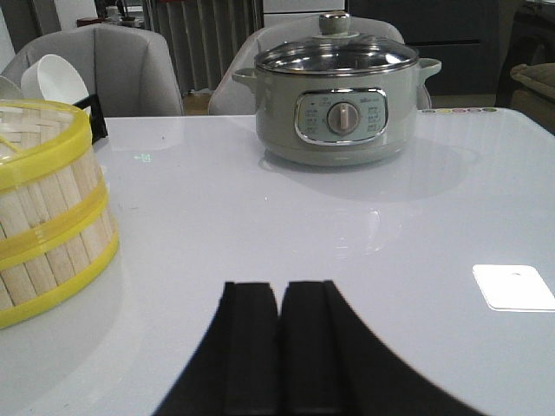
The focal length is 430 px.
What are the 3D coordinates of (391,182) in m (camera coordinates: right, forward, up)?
(0.156, 0.572, 0.021)

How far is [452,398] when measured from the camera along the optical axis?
0.069 metres

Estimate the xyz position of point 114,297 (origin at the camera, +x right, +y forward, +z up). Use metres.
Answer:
(-0.147, 0.393, -0.091)

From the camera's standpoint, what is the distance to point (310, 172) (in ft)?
2.010

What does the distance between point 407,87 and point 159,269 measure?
39.8 cm

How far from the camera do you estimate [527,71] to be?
148.9 cm

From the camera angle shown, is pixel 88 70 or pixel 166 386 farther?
pixel 88 70

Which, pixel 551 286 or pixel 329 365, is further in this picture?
pixel 551 286

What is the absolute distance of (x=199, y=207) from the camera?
537 millimetres

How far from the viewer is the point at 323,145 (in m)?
0.570

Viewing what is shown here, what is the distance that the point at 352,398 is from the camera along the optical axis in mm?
73

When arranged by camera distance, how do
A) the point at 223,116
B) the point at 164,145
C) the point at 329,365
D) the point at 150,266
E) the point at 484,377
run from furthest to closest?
the point at 223,116, the point at 164,145, the point at 150,266, the point at 484,377, the point at 329,365

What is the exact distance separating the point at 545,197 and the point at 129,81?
85.5 cm

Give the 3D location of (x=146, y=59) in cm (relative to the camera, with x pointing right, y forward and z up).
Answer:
(-28.8, 96.4, 31.1)

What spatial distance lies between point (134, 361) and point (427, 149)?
1.721ft

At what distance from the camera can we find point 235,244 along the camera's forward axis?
456 mm

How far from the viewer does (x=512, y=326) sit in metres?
0.335

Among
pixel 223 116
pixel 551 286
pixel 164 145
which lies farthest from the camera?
pixel 223 116

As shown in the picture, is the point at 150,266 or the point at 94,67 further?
the point at 94,67

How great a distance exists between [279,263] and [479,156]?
38.8cm

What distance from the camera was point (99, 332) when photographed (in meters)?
0.354

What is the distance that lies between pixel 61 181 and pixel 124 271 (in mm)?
109
